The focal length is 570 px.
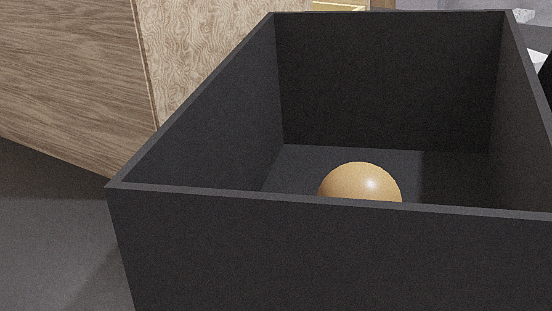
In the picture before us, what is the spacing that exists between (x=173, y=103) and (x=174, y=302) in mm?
277

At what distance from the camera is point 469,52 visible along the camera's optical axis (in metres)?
0.61

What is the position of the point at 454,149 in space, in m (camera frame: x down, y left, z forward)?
(-0.007, -0.211, 0.671)

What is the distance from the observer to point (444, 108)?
2.132ft

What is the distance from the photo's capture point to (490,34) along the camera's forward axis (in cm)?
59.8

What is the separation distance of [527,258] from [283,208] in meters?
0.13

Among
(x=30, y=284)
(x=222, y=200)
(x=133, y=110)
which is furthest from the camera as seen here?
(x=133, y=110)

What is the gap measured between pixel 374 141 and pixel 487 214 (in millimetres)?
413

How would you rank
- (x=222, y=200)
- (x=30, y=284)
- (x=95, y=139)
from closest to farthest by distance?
(x=222, y=200) → (x=30, y=284) → (x=95, y=139)

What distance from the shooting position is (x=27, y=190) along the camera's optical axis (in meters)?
0.68

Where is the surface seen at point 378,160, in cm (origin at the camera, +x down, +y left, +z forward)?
(0.5, -12.1, 67.1)

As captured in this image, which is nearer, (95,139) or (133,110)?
(133,110)

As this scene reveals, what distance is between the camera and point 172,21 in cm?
56.9

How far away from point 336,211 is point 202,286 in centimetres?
10.7

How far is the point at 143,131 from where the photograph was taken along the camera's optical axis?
0.60m

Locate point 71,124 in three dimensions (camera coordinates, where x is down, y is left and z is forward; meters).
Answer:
(-0.037, 0.246, 0.686)

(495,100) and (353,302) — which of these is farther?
(495,100)

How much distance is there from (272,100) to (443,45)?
199 mm

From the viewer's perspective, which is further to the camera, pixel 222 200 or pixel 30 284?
pixel 30 284

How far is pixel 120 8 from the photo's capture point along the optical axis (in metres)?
0.54

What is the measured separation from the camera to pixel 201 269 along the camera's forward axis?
1.136 ft

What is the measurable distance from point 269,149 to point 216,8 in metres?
0.17

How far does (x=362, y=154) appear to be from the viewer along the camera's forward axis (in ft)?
2.25
